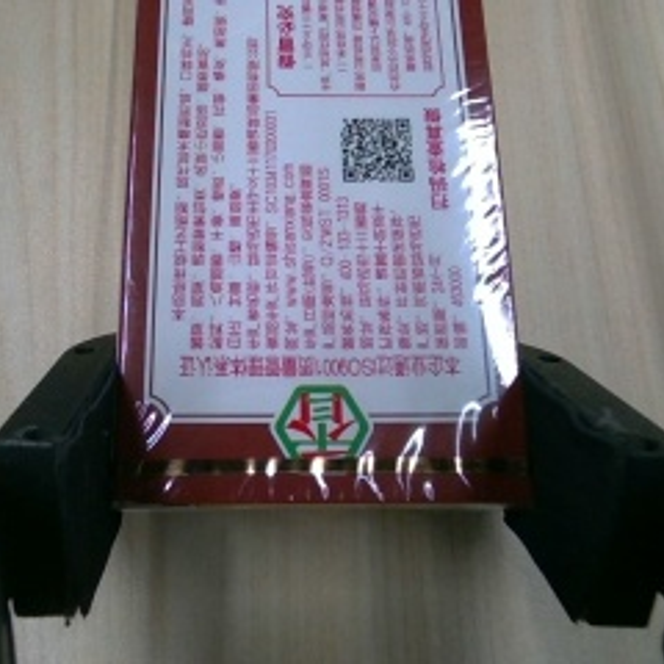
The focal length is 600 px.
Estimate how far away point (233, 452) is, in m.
0.08
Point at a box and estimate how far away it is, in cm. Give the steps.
Pixel: (319, 341)
Opposite edges: (125, 253), (507, 253)
Apparent span = 507 - 125 = 382 px
Physical span ≈ 5.1 cm
Distance = focal length · physical span / apparent span = 600 · 5.1 / 382 = 8.0 cm
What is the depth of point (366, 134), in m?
0.08
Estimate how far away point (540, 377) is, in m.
0.08
